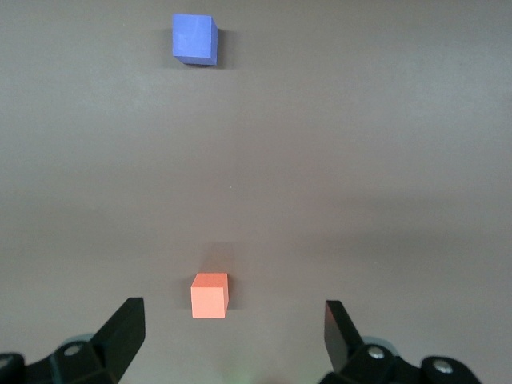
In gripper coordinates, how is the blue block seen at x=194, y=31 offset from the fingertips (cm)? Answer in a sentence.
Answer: That's 8.2 centimeters left, 26.8 centimeters up and 33.7 centimeters forward.
